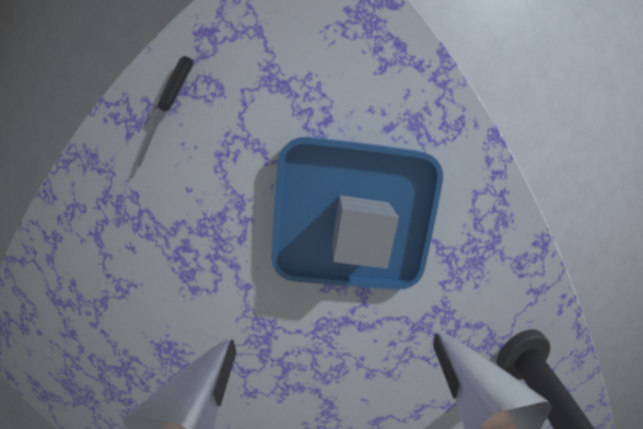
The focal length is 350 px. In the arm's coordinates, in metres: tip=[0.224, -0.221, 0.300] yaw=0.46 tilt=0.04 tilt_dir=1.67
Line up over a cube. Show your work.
Cube: at (364, 232)
Going straight down, the gripper lands at: (326, 192)
Error right in the picture: about 0.035 m
Error up in the picture: about -0.027 m
Picture right, in the arm's axes = (cos(yaw), sin(yaw)) = (cos(0.46), sin(0.46)) = (0.896, 0.444)
Picture up, in the arm's axes = (-sin(yaw), cos(yaw)) = (-0.444, 0.896)
Move = error right * picture right + error up * picture up = 0.035 * (0.896, 0.444) + (-0.027) * (-0.444, 0.896) = (0.043, -0.009) m
New position = tip + move = (0.224, -0.221) + (0.043, -0.009) = (0.267, -0.230) m
Length of the move = sqrt(0.043^2 + (-0.009)^2) = 0.044 m
Lined up before the move (within 0.02 m)? 0.044 >= 0.02, so no
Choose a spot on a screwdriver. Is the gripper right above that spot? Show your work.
Screwdriver: at (168, 96)
Going straight down, the gripper lands at: (326, 192)
Error right in the picture: about -0.165 m
Error up in the picture: about 0.114 m
Picture right, in the arm's axes = (cos(yaw), sin(yaw)) = (cos(0.46), sin(0.46)) = (0.896, 0.444)
Picture up, in the arm's axes = (-sin(yaw), cos(yaw)) = (-0.444, 0.896)
Move = error right * picture right + error up * picture up = -0.165 * (0.896, 0.444) + 0.114 * (-0.444, 0.896) = (-0.198, 0.029) m
New position = tip + move = (0.224, -0.221) + (-0.198, 0.029) = (0.026, -0.192) m
Length of the move = sqrt((-0.198)^2 + 0.029^2) = 0.200 m
Lined up (within 0.02 m)? 0.200 >= 0.02, so no
